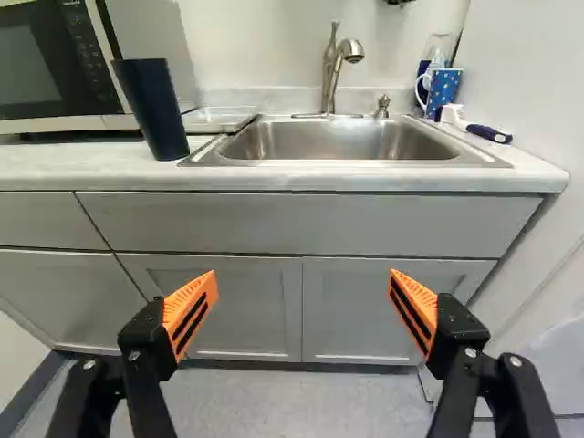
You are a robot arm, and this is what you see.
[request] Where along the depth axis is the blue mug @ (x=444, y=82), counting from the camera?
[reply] Approx. 68.2 cm
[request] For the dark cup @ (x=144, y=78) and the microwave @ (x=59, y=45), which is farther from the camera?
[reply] The microwave
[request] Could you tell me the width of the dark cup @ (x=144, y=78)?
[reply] Approx. 7.9 cm
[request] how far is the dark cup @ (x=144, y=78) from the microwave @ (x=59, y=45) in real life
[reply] Approx. 29.8 cm
